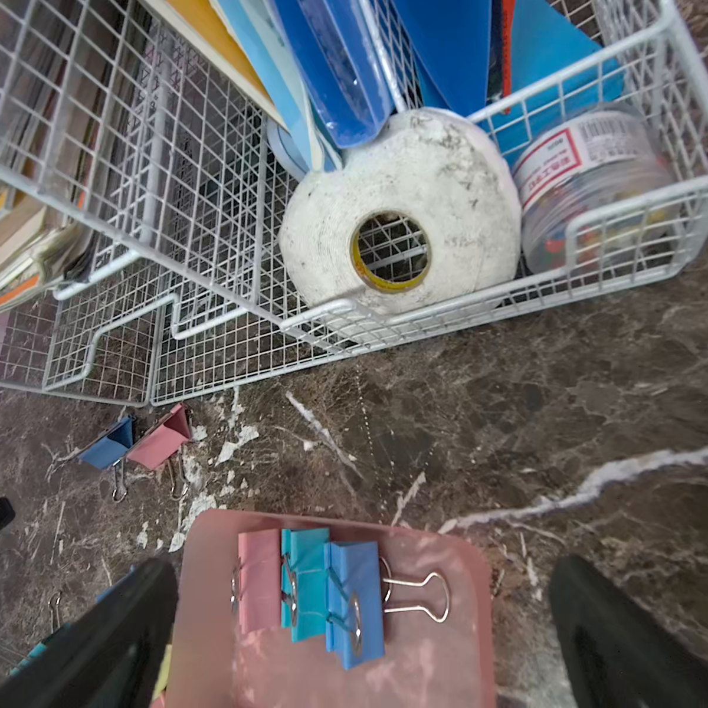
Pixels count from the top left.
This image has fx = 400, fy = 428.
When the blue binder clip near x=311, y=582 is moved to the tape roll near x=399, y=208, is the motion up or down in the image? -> Up
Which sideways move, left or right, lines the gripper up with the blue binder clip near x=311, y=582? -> Left
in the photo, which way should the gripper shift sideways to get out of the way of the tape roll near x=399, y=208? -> Left
